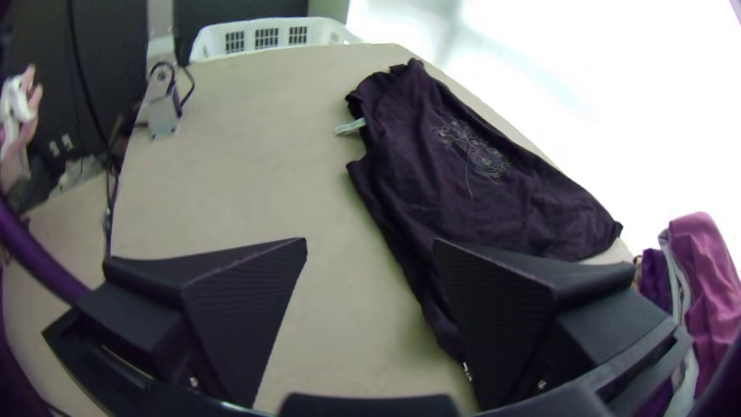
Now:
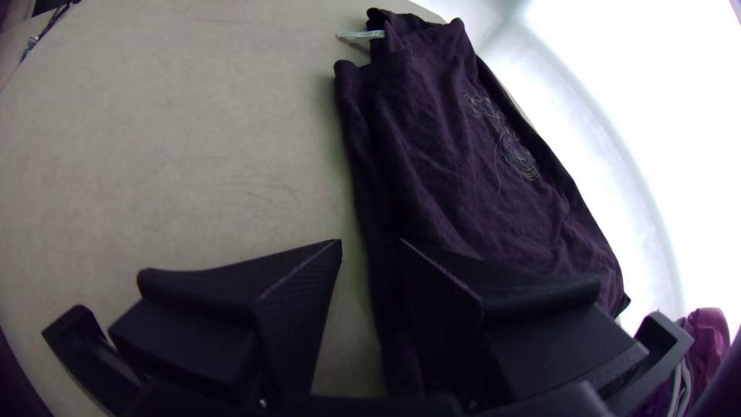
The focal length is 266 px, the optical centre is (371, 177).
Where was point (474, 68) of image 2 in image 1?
[437, 97]
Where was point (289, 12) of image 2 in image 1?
[294, 127]
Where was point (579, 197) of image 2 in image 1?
[547, 165]
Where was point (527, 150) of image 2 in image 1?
[494, 149]
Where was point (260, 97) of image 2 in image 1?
[317, 207]
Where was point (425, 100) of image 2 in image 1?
[405, 168]
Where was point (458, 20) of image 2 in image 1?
[413, 61]
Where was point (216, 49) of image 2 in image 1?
[272, 184]
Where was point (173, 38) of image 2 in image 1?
[238, 185]
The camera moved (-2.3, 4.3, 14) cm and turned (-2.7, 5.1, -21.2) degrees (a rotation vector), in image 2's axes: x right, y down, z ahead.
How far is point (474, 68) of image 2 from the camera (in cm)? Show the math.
Same point in image 1: (437, 97)
Lens distortion: too large to triangulate
Estimated depth ≈ 37.9 cm
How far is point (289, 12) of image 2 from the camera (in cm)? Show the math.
Same point in image 1: (294, 127)
Lens distortion: too large to triangulate
Estimated depth ≈ 24.5 cm
